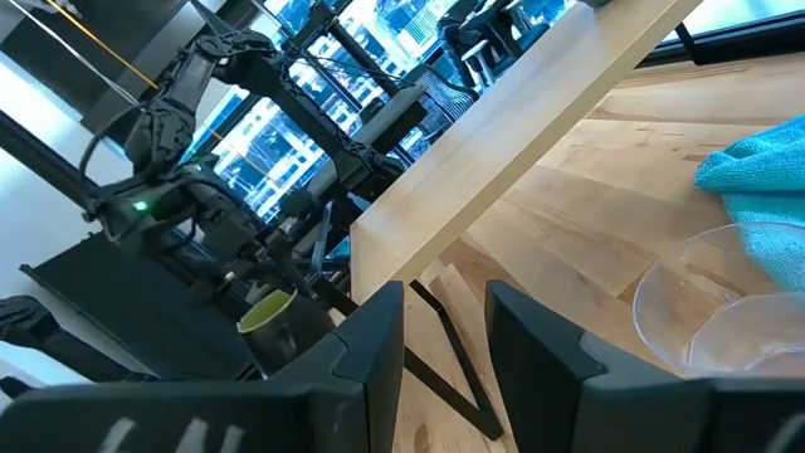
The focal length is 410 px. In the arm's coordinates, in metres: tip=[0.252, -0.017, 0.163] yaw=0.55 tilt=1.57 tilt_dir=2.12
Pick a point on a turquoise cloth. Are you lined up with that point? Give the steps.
Turquoise cloth: at (752, 171)
Spot straight below the gripper: below the image
Error right in the image ≈ 0.155 m
Error up in the image ≈ 0.162 m
Image right, in the arm's axes = (cos(yaw), sin(yaw)) = (cos(0.55), sin(0.55)) = (0.853, 0.523)
Image up, in the arm's axes = (-sin(yaw), cos(yaw)) = (-0.523, 0.853)
Move = error right · image right + error up · image up = 0.155 · (0.853, 0.523) + 0.162 · (-0.523, 0.853) = (0.047, 0.219) m
Target = tip + move = (0.252, -0.017) + (0.047, 0.219) = (0.299, 0.202) m
Length of the move = √(0.047² + 0.219²) = 0.224 m
Lined up (within 0.02 m)? 0.224 ≥ 0.02, so no
